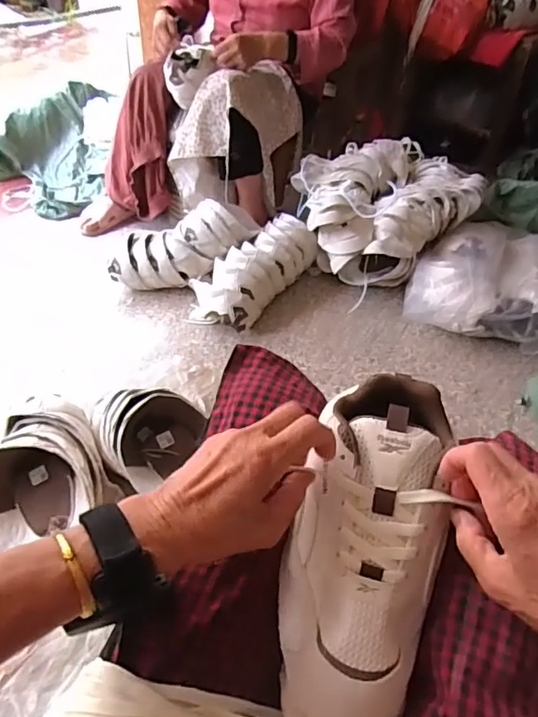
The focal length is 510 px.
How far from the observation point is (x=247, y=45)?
1.20 metres

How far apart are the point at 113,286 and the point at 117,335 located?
0.20 m

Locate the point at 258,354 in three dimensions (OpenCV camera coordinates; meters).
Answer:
(-0.010, -0.004, 0.499)

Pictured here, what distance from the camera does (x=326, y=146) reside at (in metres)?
1.69

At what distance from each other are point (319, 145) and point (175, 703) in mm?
1669

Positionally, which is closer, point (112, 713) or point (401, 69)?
point (112, 713)

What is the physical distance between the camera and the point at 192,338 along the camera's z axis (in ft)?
3.86

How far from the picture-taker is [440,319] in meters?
1.15

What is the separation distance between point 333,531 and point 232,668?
0.12 meters

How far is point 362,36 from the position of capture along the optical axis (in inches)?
60.17

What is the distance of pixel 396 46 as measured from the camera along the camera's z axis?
178.9 centimetres

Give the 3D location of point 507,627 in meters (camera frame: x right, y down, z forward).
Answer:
(0.159, 0.179, 0.338)

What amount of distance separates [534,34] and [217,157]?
1156 mm

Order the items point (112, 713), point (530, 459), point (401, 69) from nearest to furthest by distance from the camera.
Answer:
point (112, 713) → point (530, 459) → point (401, 69)

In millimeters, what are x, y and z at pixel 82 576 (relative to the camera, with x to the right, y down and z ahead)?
(-105, 123, 286)

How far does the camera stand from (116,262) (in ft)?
4.08

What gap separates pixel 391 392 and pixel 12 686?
1.974 feet

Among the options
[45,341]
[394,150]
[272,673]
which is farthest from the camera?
[394,150]

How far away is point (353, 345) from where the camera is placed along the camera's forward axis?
46.50 inches

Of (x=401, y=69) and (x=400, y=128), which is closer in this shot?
(x=401, y=69)

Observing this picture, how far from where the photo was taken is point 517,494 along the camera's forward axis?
1.005 ft

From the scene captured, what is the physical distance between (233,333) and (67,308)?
1.437 ft

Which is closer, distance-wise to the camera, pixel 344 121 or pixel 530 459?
pixel 530 459
